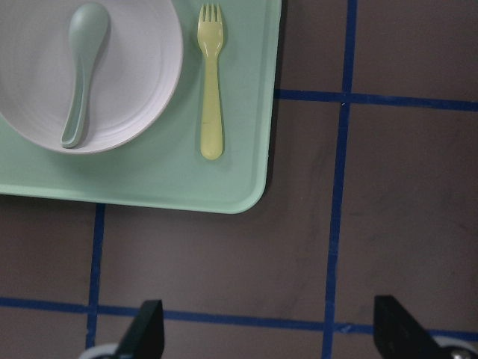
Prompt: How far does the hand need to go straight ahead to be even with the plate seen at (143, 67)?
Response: About 8.0 inches

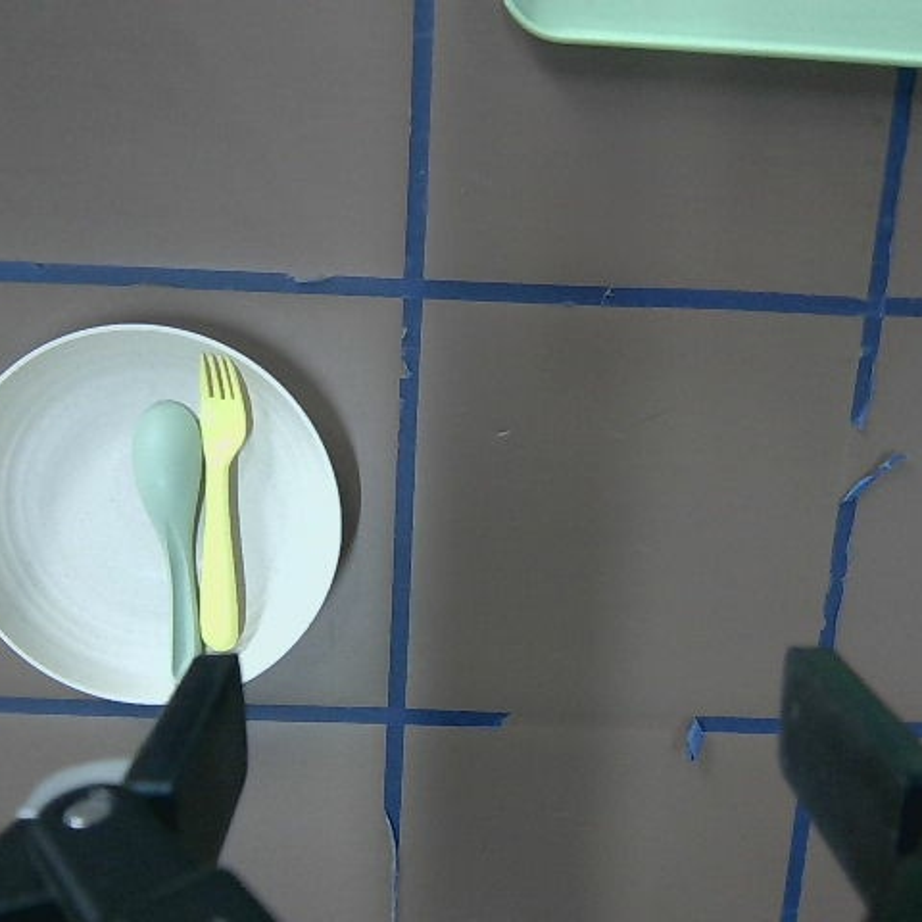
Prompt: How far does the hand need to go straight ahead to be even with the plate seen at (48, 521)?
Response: About 12.0 inches

